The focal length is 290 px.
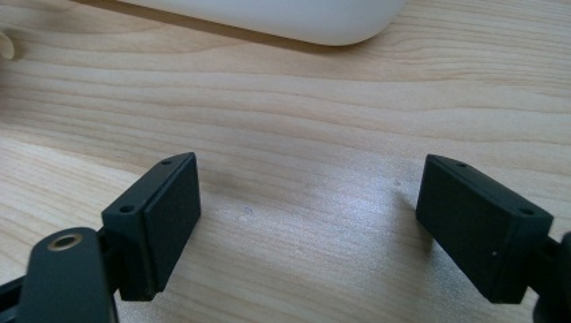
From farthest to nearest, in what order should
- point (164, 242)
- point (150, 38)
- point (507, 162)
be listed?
point (150, 38)
point (507, 162)
point (164, 242)

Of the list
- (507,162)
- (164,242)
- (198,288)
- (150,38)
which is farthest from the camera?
(150,38)

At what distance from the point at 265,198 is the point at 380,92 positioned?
68 mm

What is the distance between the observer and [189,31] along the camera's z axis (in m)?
0.145

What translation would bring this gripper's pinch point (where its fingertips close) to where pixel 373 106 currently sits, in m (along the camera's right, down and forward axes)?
(0.028, -0.029, 0.010)

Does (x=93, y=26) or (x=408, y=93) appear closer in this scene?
(x=408, y=93)

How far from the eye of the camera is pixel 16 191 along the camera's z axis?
0.105 metres

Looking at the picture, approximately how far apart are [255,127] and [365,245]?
61 mm

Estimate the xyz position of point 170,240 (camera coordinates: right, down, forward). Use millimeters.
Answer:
(-28, 19, 71)

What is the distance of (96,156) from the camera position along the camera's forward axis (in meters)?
0.112

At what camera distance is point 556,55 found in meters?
0.139

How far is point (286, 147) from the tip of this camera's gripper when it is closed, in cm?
1.5

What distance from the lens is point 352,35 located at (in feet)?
0.398

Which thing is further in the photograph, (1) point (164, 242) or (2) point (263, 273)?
(2) point (263, 273)

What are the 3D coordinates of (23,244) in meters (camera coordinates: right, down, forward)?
(-0.087, 0.028, 0.097)

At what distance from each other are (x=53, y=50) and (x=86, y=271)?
13.9 centimetres

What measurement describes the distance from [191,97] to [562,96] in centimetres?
16.0

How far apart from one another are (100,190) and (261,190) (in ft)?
0.193

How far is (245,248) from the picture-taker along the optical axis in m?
0.096

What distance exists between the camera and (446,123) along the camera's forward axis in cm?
11.9

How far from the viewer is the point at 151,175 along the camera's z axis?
0.241 feet

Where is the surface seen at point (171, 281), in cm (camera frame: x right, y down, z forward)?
(-3.5, 3.8, 9.1)

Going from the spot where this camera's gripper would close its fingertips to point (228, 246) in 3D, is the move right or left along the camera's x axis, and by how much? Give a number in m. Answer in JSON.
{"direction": "left", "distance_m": 0.027}

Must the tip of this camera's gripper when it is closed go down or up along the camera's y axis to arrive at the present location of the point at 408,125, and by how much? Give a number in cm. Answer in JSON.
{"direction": "up", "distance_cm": 2.1}

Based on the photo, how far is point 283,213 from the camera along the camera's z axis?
10.1cm

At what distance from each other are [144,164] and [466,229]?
4.17 inches

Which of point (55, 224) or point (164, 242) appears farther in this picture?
point (55, 224)
